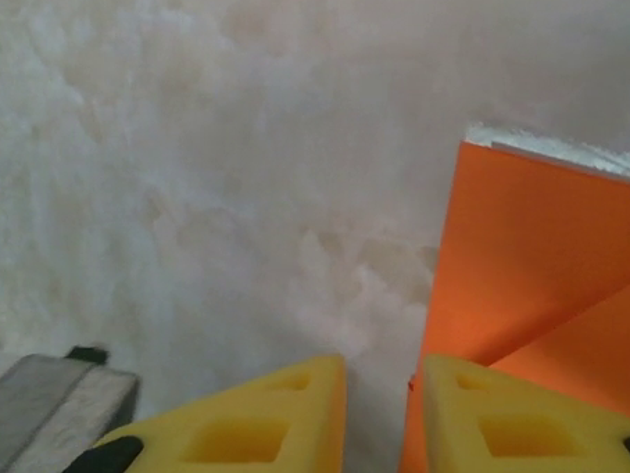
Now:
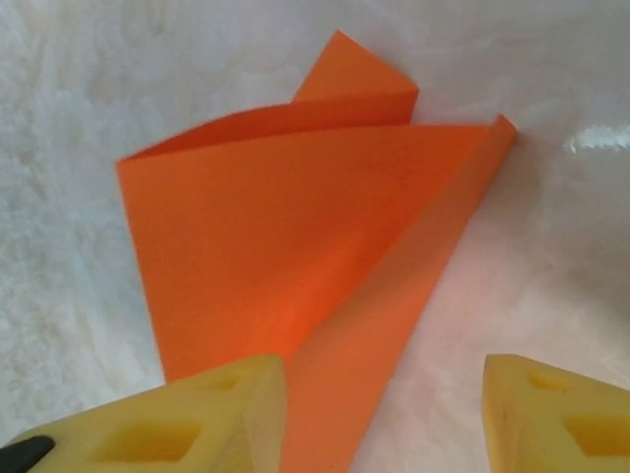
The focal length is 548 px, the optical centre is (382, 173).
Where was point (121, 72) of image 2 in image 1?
[314, 17]
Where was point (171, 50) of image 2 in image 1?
[446, 12]
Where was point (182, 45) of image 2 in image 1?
[477, 10]
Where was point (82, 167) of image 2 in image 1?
[187, 124]
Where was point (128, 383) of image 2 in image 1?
hidden
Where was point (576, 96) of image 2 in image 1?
out of view
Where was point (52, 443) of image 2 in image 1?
on the gripper
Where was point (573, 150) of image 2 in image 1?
out of view
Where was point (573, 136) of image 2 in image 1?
out of view
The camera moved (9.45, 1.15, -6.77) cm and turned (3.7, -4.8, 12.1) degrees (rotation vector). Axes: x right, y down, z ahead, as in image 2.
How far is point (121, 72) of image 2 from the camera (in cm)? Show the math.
In image 1: (314, 17)
Lens distortion: small
With the camera's turn undone = (314, 17) rotated by (-3.7, 4.8, -12.1) degrees = (334, 68)
Shift in x = 334 - 121 = 213 px
Pixels from centre = 334 - 382 = -48 px
Depth = (focal length * move right - pixels from centre * move ahead) / shift = (548 * 9.45 - (-48) * (-6.77)) / 213 = (5178.6 - 324.96) / 213 = 4853.64 / 213 = 22.8 cm
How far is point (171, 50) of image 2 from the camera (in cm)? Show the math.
In image 1: (446, 12)
Lens distortion: small
With the camera's turn undone = (446, 12) rotated by (-3.7, 4.8, -12.1) degrees = (460, 34)
Shift in x = 460 - 171 = 289 px
Pixels from centre = 460 - 382 = 78 px
Depth = (focal length * move right - pixels from centre * move ahead) / shift = (548 * 9.45 - 78 * (-6.77)) / 289 = (5178.6 - (-528.06)) / 289 = 5706.66 / 289 = 19.7 cm
